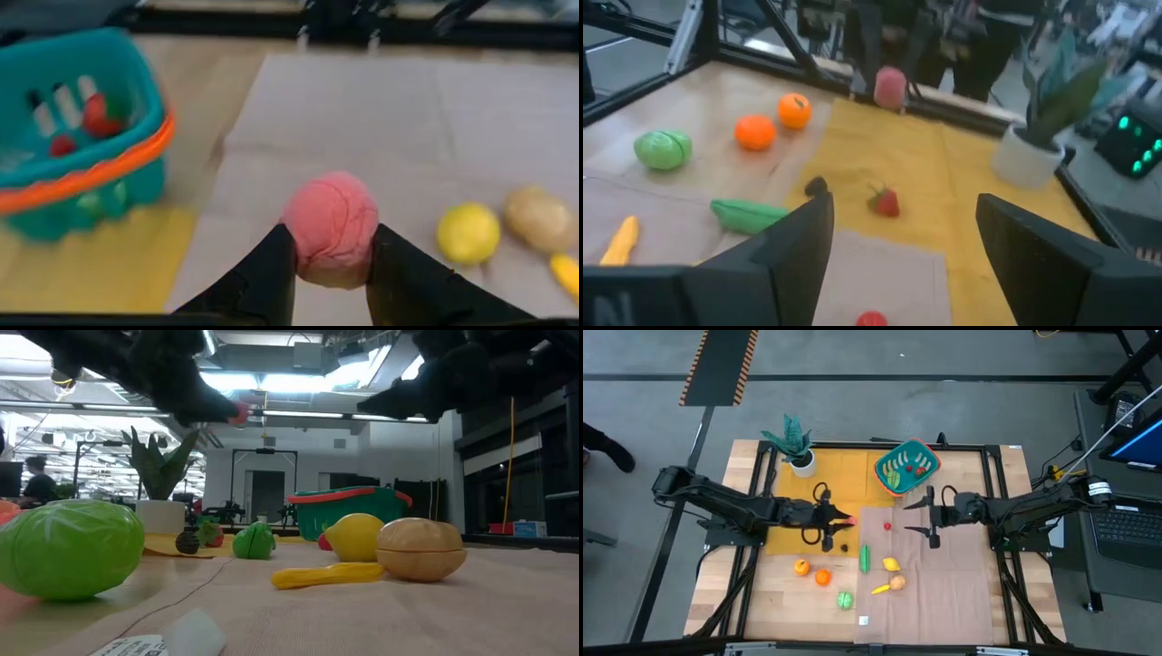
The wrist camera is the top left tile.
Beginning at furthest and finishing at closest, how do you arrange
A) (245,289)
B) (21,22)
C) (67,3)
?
(67,3), (21,22), (245,289)

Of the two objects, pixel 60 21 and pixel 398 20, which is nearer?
pixel 398 20

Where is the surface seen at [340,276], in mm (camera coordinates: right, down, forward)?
(13, 28, 93)

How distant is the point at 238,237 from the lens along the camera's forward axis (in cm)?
30.7

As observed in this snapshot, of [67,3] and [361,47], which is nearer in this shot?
[361,47]

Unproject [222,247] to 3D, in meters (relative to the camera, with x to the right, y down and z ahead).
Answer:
(-0.053, 0.067, 0.300)

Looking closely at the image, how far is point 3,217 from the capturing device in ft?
0.91

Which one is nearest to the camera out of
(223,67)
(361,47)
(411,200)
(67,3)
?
(411,200)

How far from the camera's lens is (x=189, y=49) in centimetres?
57.9

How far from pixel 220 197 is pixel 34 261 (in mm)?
153

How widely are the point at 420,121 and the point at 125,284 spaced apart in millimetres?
333

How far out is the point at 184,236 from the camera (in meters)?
0.31

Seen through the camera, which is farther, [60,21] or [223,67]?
[60,21]

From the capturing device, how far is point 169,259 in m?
0.29

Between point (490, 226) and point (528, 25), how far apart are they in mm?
463

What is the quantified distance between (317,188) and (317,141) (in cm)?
30.0

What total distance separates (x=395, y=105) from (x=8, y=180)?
377 mm

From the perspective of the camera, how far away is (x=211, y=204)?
33.6 centimetres

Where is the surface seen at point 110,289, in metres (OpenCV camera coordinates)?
(-0.130, 0.092, 0.274)

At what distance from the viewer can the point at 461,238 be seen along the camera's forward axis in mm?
264

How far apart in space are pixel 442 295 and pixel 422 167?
1.039ft

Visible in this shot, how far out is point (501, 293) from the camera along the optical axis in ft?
0.86

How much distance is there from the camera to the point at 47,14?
2871mm
